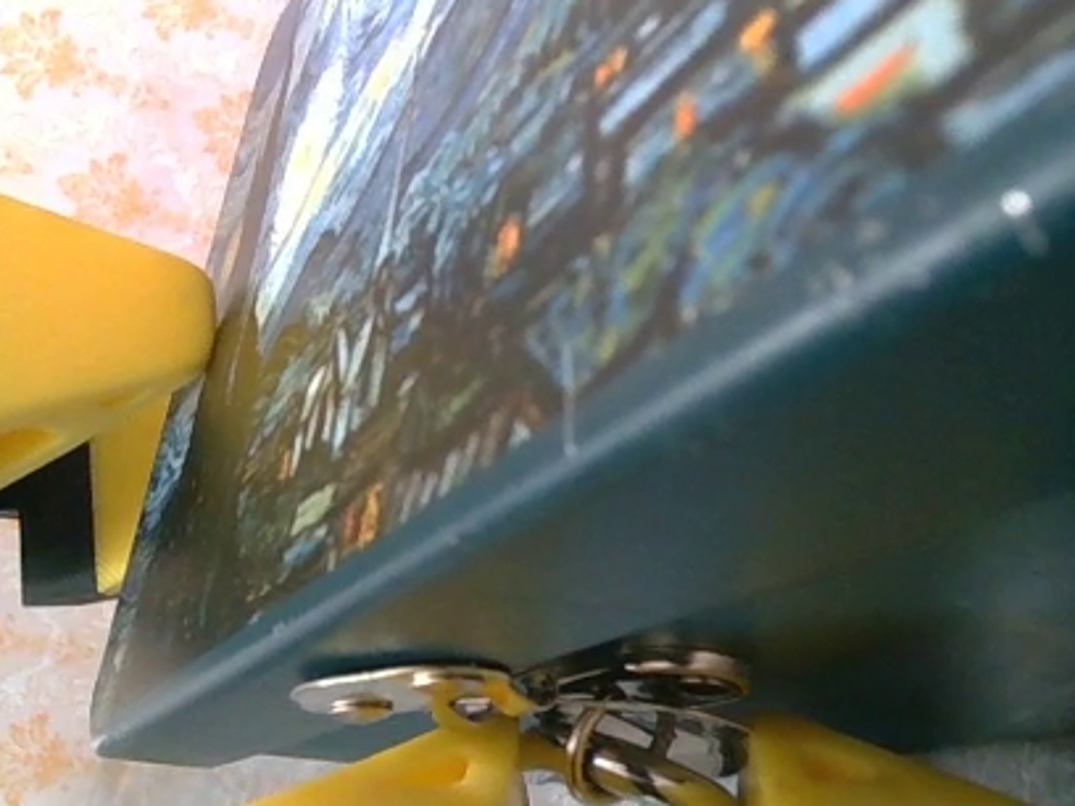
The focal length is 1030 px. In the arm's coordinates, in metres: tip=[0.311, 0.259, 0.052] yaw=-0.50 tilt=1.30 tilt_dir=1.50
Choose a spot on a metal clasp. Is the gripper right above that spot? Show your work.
Metal clasp: pixel (401, 688)
Going straight down, the gripper lands at: (639, 763)
Offset right in the picture ≈ 0.003 m
Offset up in the picture ≈ 0.001 m
Picture right, in the arm's axes = (cos(yaw), sin(yaw)) = (cos(-0.50), sin(-0.50)) = (0.878, -0.479)
Picture up, in the arm's axes = (-sin(yaw), cos(yaw)) = (0.479, 0.878)
Move = offset right × picture right + offset up × picture up = 0.003 × (0.878, -0.479) + 0.001 × (0.479, 0.878) = (0.003, -0.001) m
Goal = tip + move = (0.311, 0.259) + (0.003, -0.001) = (0.314, 0.258) m
Length of the move = √(0.003² + (-0.001)²) = 0.003 m
Lined up (within 0.02 m)? 0.003 < 0.02, so yes
